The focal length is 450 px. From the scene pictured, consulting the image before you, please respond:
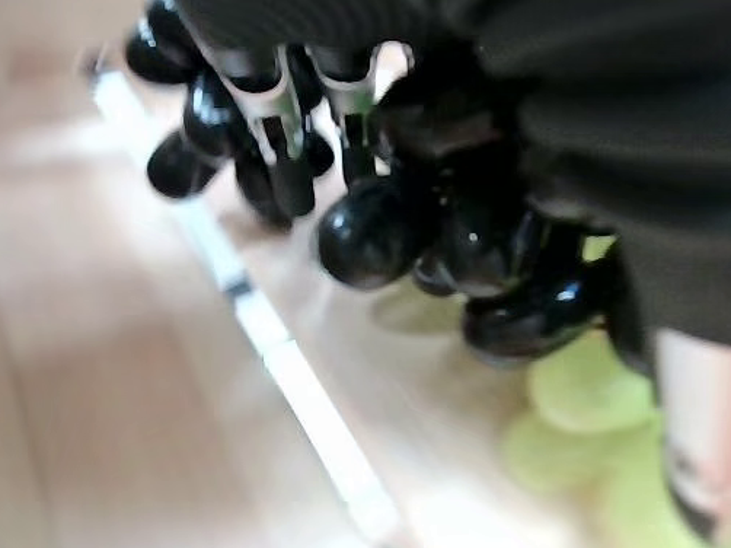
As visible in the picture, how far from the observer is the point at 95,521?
5.62 inches

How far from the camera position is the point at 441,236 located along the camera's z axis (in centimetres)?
10.1

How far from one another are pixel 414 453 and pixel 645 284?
11.0cm

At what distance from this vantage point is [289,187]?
152mm

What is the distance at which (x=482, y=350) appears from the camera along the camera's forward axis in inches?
4.00

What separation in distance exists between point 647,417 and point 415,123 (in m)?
0.099

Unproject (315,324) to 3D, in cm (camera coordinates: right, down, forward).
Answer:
(-1.9, 1.9, 17.5)

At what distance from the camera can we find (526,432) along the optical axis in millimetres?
146

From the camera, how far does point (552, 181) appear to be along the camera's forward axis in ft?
0.216

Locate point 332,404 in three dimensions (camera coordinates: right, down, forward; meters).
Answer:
(-0.012, 0.046, 0.160)

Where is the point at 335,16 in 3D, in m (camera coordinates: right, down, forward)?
(-0.004, -0.037, 0.071)

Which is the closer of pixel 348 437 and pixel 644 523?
pixel 644 523

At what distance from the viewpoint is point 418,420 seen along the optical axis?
0.508 feet

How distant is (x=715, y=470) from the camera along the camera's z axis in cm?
6.7

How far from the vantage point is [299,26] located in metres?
0.076

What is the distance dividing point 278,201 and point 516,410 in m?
0.109

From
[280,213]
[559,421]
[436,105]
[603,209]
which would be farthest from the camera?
[280,213]

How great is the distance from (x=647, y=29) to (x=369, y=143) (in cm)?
9.7

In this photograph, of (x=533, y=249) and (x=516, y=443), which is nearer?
(x=533, y=249)

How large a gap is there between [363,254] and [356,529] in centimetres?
9.3

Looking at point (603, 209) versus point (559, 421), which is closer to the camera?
point (603, 209)

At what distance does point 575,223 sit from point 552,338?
0.082 feet

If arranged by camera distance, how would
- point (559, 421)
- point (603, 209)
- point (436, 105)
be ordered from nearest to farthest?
point (603, 209)
point (436, 105)
point (559, 421)
